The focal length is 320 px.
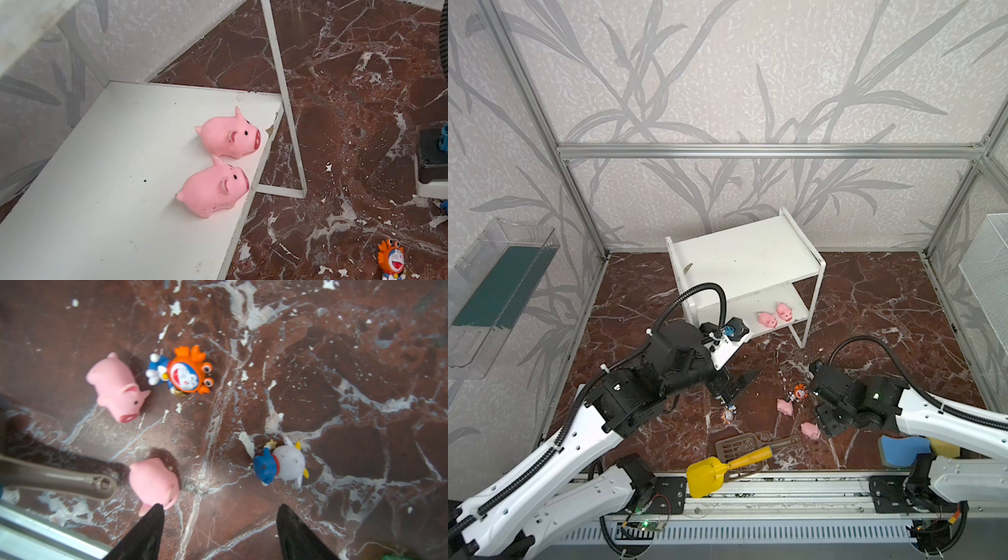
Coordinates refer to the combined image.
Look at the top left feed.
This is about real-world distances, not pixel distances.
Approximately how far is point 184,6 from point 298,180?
0.457m

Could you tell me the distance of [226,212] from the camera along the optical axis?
0.249m

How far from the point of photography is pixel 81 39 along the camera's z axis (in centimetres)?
63.0

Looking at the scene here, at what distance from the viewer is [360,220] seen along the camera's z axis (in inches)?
14.64

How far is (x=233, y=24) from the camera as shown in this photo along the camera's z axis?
730 millimetres

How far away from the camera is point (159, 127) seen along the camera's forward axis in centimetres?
33.2

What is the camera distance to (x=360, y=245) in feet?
1.154

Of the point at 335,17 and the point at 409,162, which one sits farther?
the point at 335,17

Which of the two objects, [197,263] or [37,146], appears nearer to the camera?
[197,263]

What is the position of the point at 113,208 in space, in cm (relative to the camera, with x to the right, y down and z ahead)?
(-8.4, 5.3, 28.8)

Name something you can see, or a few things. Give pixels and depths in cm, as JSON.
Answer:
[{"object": "shelf", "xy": [52, 265], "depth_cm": 27.2}]

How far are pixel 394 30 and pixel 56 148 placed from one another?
2.090 feet

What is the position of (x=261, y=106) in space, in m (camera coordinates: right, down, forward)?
(0.037, -0.028, 0.309)

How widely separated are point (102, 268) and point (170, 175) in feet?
0.265

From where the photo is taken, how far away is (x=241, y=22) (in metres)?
0.725

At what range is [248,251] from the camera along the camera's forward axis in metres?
0.400

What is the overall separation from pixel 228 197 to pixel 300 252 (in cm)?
18.4

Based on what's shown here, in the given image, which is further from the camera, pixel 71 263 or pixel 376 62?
pixel 376 62
